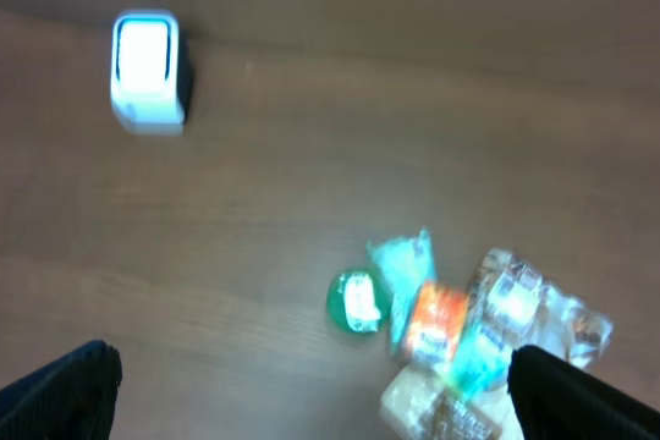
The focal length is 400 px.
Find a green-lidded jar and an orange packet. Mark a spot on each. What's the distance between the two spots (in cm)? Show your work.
Green-lidded jar: pixel (357, 298), depth ~ 40.5 cm
Orange packet: pixel (439, 313), depth ~ 40.8 cm
Offset across the image ~ 8.6 cm
Depth offset = 40.8 - 40.5 = 0.3 cm
Total distance = sqrt(offset across the image**2 + depth offset**2) = sqrt(8.6**2 + 0.3**2) = 8.6 cm
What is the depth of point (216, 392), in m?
0.45
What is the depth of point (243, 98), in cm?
57.6
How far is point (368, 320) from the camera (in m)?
0.41
